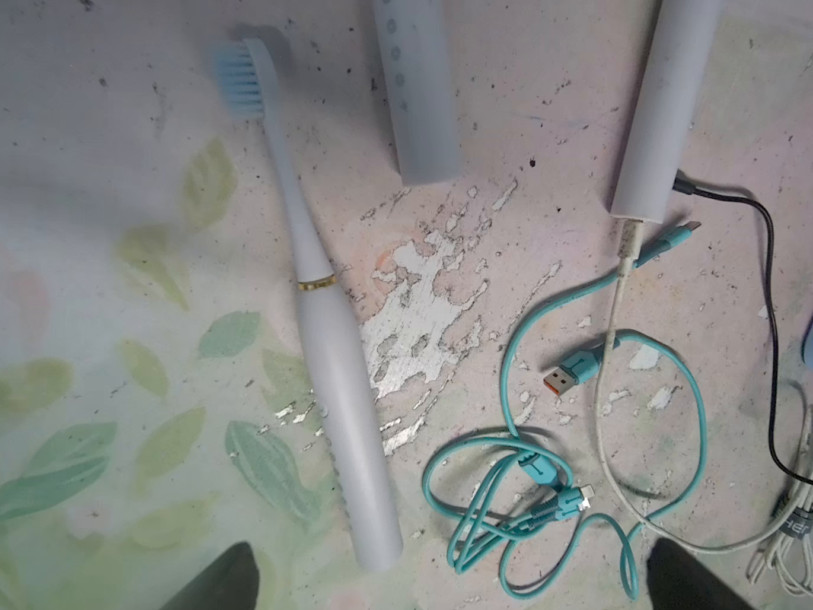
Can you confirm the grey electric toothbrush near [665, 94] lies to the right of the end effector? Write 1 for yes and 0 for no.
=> 1
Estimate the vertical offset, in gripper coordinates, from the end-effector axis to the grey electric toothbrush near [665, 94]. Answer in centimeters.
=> up: 9.2 centimeters
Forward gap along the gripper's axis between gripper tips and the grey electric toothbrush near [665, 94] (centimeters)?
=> 13.5 centimeters
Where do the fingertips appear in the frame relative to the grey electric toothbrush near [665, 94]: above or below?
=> below
